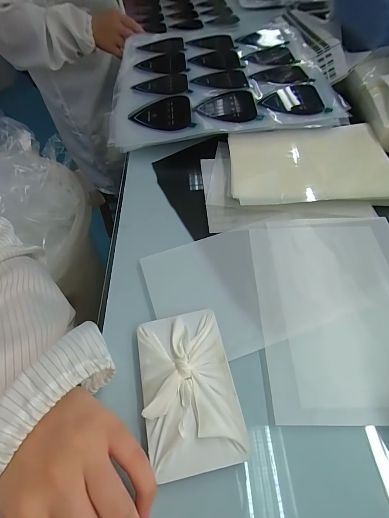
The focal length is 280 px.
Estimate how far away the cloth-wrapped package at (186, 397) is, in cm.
22.1
